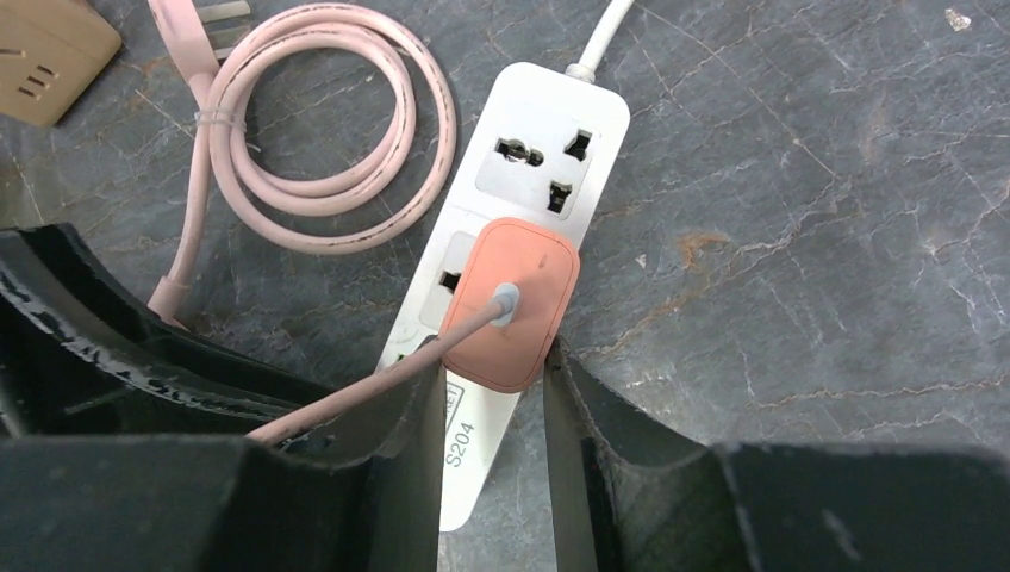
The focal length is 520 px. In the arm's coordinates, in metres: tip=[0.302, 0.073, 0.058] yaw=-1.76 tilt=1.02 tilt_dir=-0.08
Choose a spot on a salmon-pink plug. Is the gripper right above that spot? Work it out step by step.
Salmon-pink plug: at (510, 304)
Going straight down, the gripper lands at: (496, 345)
Gap right in the picture ≈ 0.006 m
Gap up in the picture ≈ 0.010 m
Picture right, in the arm's axes = (cos(yaw), sin(yaw)) = (cos(-1.76), sin(-1.76)) = (-0.188, -0.982)
Picture up, in the arm's axes = (-sin(yaw), cos(yaw)) = (0.982, -0.188)
Move = gap right × picture right + gap up × picture up = 0.006 × (-0.188, -0.982) + 0.010 × (0.982, -0.188) = (0.009, -0.008) m
Target = tip + move = (0.302, 0.073) + (0.009, -0.008) = (0.311, 0.065) m
Length of the move = √(0.009² + (-0.008)²) = 0.012 m
Lined up (within 0.02 m)? 0.012 < 0.02, so yes
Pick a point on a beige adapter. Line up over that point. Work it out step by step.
Beige adapter: at (42, 54)
Going straight down, the gripper lands at: (496, 345)
Gap right in the picture ≈ -0.201 m
Gap up in the picture ≈ 0.123 m
Picture right, in the arm's axes = (cos(yaw), sin(yaw)) = (cos(-1.76), sin(-1.76)) = (-0.188, -0.982)
Picture up, in the arm's axes = (-sin(yaw), cos(yaw)) = (0.982, -0.188)
Move = gap right × picture right + gap up × picture up = -0.201 × (-0.188, -0.982) + 0.123 × (0.982, -0.188) = (0.159, 0.174) m
Target = tip + move = (0.302, 0.073) + (0.159, 0.174) = (0.461, 0.247) m
Length of the move = √(0.159² + 0.174²) = 0.236 m
Already lined up (within 0.02 m)? 0.236 ≥ 0.02, so no
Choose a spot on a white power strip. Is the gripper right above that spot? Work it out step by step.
White power strip: at (536, 155)
Going straight down, the gripper lands at: (496, 345)
Gap right in the picture ≈ 0.009 m
Gap up in the picture ≈ 0.065 m
Picture right, in the arm's axes = (cos(yaw), sin(yaw)) = (cos(-1.76), sin(-1.76)) = (-0.188, -0.982)
Picture up, in the arm's axes = (-sin(yaw), cos(yaw)) = (0.982, -0.188)
Move = gap right × picture right + gap up × picture up = 0.009 × (-0.188, -0.982) + 0.065 × (0.982, -0.188) = (0.062, -0.021) m
Target = tip + move = (0.302, 0.073) + (0.062, -0.021) = (0.364, 0.052) m
Length of the move = √(0.062² + (-0.021)²) = 0.065 m
Lined up (within 0.02 m)? 0.065 ≥ 0.02, so no
